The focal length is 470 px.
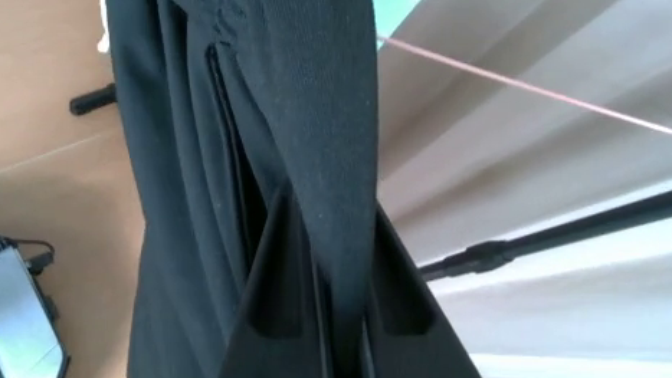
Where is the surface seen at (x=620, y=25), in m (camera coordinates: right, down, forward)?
(0.293, -0.169, 0.512)

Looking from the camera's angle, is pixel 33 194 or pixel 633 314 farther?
pixel 33 194

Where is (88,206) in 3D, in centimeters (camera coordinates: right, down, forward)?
(-64.3, 4.4, 112.9)

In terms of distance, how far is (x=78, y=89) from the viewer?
1.212m

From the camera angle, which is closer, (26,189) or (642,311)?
(642,311)

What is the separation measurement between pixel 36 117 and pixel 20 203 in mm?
240

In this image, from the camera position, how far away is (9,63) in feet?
3.782

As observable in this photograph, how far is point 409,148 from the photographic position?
86.6 centimetres

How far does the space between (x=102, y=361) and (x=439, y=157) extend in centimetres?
89.9

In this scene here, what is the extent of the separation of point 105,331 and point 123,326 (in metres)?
0.042

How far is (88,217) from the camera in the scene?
44.08 inches

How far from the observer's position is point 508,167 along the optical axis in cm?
75.4

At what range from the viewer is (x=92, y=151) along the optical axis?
117.6cm

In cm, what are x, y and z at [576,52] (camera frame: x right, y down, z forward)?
(27.0, -15.4, 55.6)

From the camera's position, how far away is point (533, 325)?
32.09 inches

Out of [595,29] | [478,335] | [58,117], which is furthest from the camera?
[58,117]

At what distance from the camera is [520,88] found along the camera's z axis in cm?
63.0

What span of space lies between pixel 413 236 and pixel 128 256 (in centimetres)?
71.7

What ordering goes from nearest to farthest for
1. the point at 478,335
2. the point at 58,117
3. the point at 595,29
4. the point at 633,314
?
1. the point at 595,29
2. the point at 633,314
3. the point at 478,335
4. the point at 58,117

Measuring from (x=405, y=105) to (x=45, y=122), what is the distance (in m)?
0.934

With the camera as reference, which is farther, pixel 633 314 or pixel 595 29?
pixel 633 314

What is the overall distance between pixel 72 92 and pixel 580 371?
4.353 ft

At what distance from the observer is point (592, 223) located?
1.320 ft
